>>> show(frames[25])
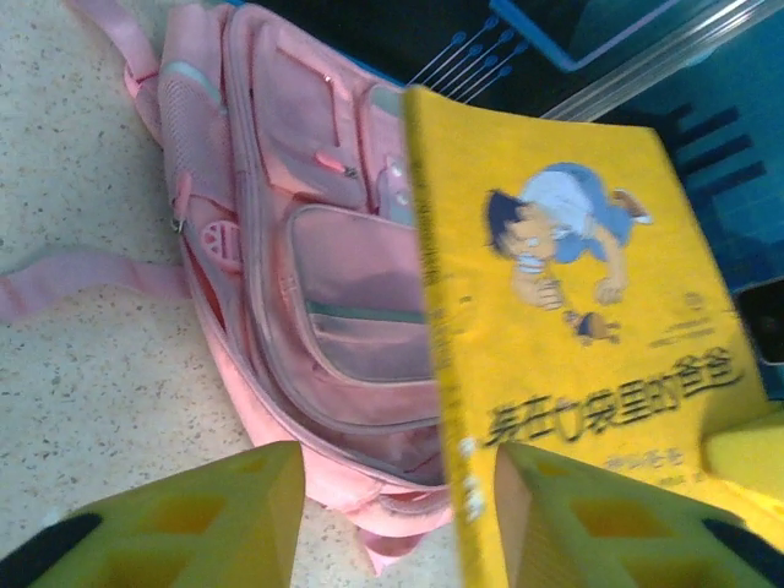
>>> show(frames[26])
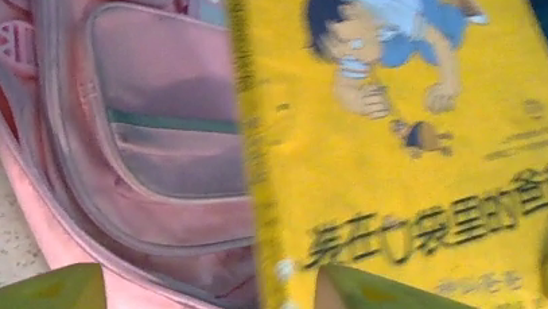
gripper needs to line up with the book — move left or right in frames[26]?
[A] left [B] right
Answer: B
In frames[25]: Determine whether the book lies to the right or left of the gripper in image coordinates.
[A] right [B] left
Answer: A
